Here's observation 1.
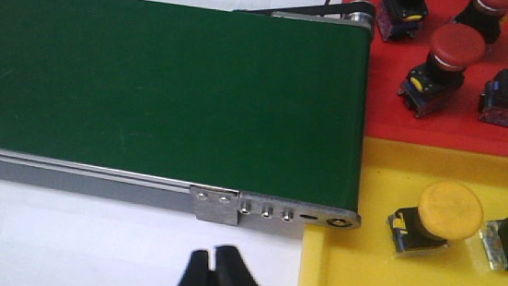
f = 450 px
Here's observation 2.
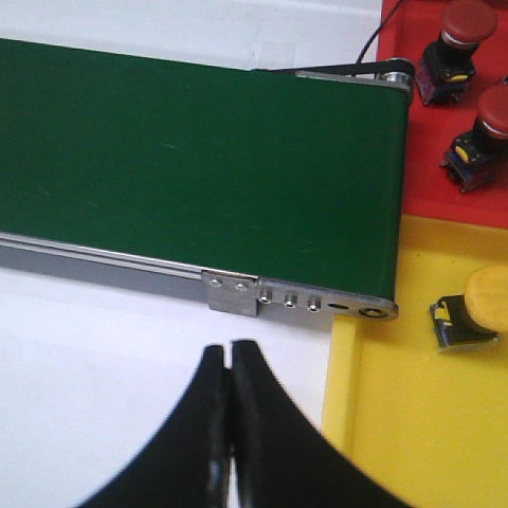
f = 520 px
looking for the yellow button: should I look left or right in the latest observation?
Right.
